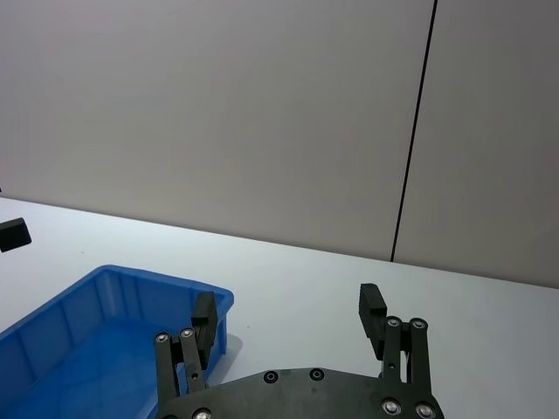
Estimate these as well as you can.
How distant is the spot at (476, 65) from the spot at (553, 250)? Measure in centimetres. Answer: The distance is about 28.2 centimeters.
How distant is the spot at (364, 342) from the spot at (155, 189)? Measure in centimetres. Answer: The distance is about 46.7 centimeters.
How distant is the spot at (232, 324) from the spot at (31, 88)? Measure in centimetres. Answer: The distance is about 60.8 centimeters.
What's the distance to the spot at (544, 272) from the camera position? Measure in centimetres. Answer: It's 49.8 centimeters away.
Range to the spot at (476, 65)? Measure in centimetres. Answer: 43.5 centimeters or so.
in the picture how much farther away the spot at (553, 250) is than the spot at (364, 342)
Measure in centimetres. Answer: Roughly 7.7 centimeters farther from the camera.
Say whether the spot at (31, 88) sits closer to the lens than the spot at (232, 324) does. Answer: no
